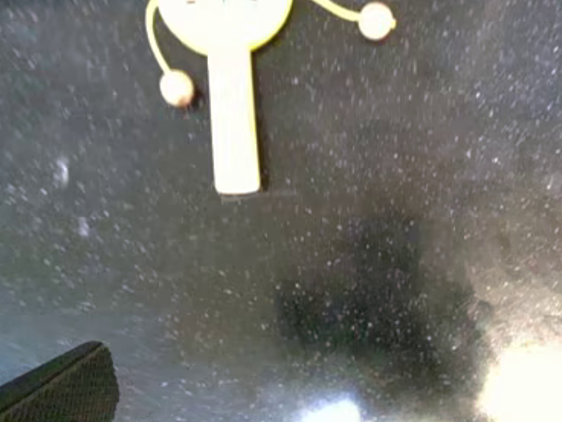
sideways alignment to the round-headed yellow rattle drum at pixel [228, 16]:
Left: 4.5 centimeters
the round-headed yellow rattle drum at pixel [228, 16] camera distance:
17.4 centimeters
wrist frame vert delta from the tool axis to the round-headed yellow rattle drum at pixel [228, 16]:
Up: 4.9 centimeters
